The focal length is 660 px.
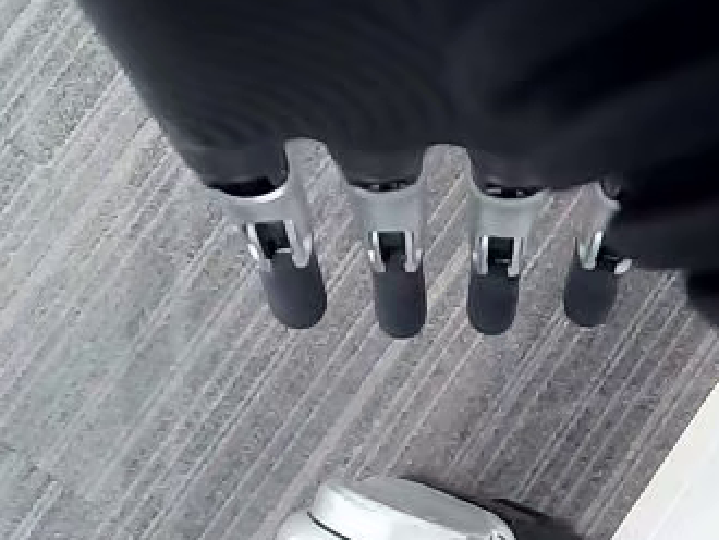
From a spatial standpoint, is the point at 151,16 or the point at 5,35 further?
the point at 5,35

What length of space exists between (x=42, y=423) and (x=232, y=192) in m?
0.598

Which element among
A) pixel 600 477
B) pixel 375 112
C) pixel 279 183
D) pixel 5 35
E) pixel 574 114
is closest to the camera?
pixel 574 114

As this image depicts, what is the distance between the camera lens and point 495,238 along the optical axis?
162mm

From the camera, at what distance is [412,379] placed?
23.83 inches

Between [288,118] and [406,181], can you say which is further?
[406,181]

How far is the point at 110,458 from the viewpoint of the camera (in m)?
0.645

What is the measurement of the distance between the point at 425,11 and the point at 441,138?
24 millimetres

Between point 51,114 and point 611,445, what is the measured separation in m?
0.590

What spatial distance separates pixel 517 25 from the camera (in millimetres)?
58

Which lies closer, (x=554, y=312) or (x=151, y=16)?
(x=151, y=16)

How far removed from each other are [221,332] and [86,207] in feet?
0.537

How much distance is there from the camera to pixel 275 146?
0.117 meters

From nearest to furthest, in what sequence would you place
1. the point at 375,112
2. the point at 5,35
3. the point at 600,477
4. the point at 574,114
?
the point at 574,114 → the point at 375,112 → the point at 600,477 → the point at 5,35

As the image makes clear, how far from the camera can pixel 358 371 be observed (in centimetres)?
61.6

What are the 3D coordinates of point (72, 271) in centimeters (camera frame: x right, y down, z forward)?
(-25.0, 0.5, 67.1)

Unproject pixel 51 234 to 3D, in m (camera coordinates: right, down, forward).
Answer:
(-0.268, -0.028, 0.678)

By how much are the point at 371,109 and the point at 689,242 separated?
40 mm

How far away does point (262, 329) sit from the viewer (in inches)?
25.09

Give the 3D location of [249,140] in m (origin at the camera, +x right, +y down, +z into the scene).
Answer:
(-0.013, -0.017, 0.094)

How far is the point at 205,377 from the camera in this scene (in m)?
0.641

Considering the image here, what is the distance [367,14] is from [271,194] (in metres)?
0.075

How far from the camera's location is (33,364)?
2.182 feet
